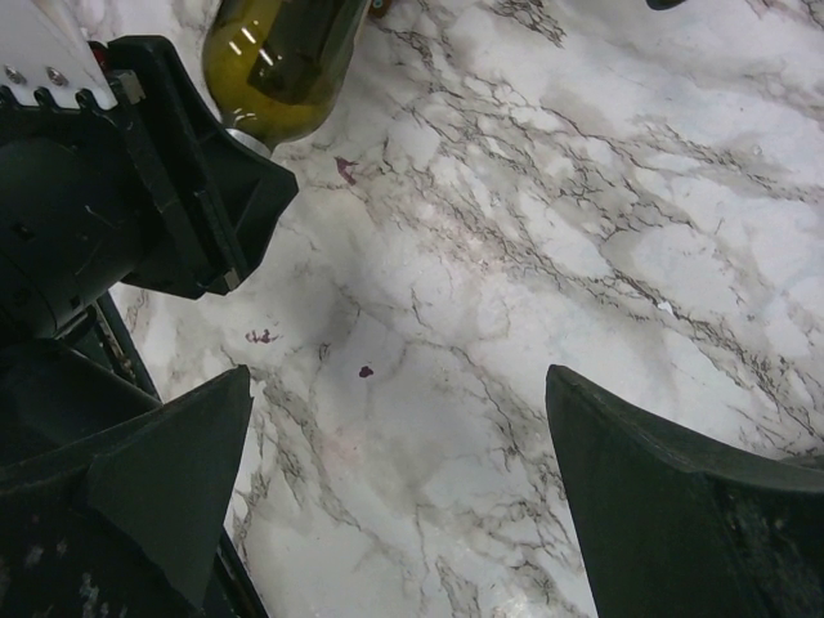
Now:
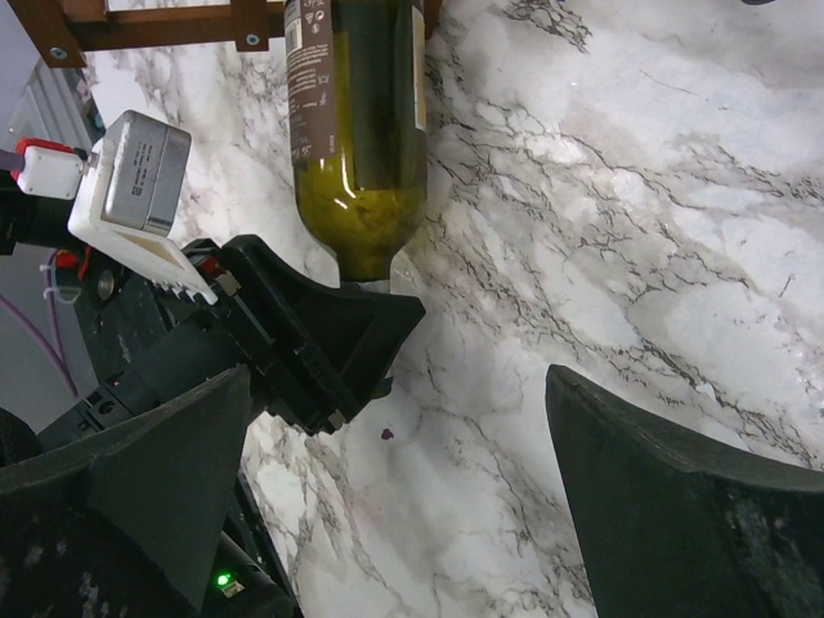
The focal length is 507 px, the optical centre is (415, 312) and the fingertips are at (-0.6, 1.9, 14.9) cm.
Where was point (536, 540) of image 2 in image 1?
[523, 453]
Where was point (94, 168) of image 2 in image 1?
out of view
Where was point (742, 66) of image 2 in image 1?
[680, 71]
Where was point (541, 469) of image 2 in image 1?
[527, 387]
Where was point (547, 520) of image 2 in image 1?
[534, 433]
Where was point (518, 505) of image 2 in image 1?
[505, 423]
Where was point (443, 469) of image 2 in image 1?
[428, 399]
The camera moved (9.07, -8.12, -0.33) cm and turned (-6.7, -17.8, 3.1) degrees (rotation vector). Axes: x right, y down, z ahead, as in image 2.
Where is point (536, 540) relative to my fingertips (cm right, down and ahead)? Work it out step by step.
Same point in image 1: (523, 453)
Lens distortion: small
Corrected for the turn = (523, 453) rotated by (6.7, 17.8, -3.1) degrees = (707, 393)
Shift in x = 707 - 536 = 171 px
Pixels from centre = 707 - 415 = 292 px
Depth = (focal length × move right - pixels from centre × move ahead) / shift = (507 × 9.07 - 292 × (-0.33)) / 171 = (4598.49 - (-96.36)) / 171 = 4694.85 / 171 = 27.5 cm
Right of the camera = (x - centre x) × depth / focal length = (536 - 415) × 27.5 / 507 = 6.6 cm
Down from the camera = (y - centre y) × depth / focal length = (540 - 312) × 27.5 / 507 = 12.4 cm
From the fingertips = (right, down, depth) - fingertips = (6.6, 12.4, 27.5) - (-0.6, 1.9, 14.9) = (7.2, 10.5, 12.6) cm
Between the fingers? no
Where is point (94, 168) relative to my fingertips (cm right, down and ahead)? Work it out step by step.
Same point in image 1: out of view, so can't triangulate
Estimated depth ≈ 17.8 cm
Right of the camera ≈ -11.5 cm
Down from the camera ≈ -5.2 cm
From the fingertips = (right, down, depth) - fingertips = (-11.5, -5.2, 17.8) - (-0.6, 1.9, 14.9) = (-10.9, -7.1, 2.9) cm
Between the fingers? no
